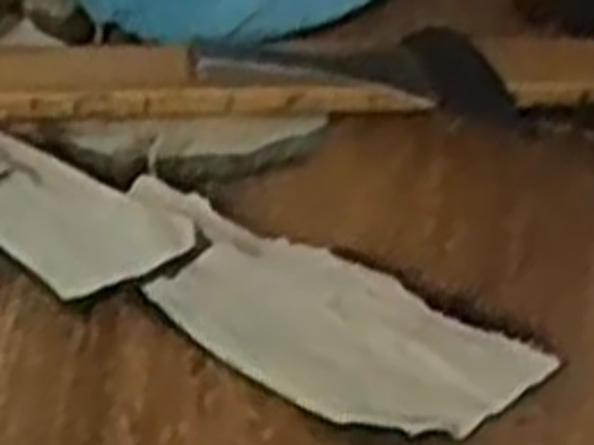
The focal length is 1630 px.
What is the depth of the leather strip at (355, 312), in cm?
59.1
